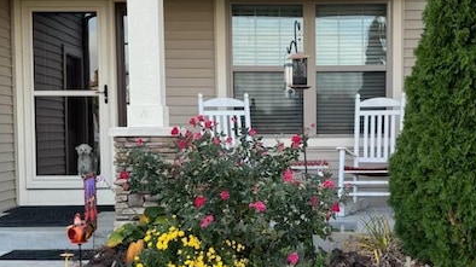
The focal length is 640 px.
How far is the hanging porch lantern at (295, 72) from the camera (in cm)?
566.0
